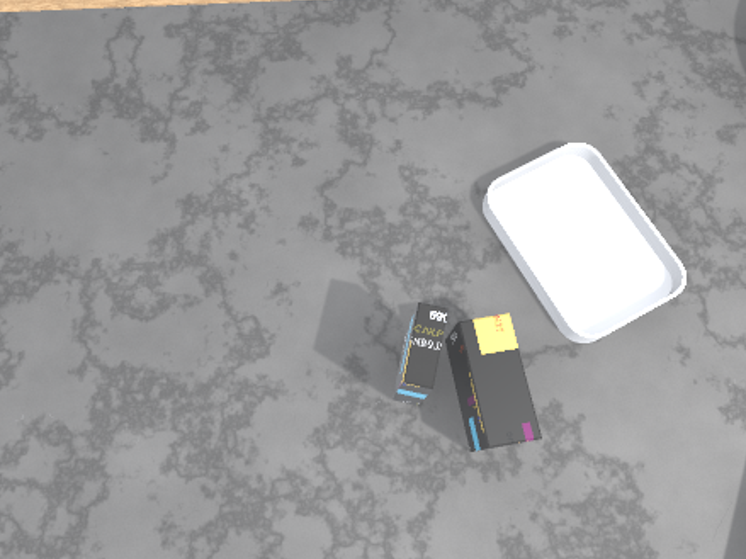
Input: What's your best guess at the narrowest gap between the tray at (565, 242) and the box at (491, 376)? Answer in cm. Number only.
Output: 3
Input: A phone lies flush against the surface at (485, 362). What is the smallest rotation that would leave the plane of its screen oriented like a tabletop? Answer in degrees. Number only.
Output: 0
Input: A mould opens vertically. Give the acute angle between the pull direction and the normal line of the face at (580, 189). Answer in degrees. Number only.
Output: 0
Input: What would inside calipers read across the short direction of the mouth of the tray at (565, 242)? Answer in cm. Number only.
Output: 6
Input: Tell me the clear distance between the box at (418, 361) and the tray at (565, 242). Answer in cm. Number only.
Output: 6
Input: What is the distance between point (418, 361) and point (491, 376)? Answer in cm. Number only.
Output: 4
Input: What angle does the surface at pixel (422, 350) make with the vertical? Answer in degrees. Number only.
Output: 90
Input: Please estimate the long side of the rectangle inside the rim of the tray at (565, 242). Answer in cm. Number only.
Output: 9
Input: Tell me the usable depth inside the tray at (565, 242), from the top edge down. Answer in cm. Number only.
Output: 1
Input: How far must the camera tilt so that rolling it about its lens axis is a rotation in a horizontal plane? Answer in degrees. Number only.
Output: 19
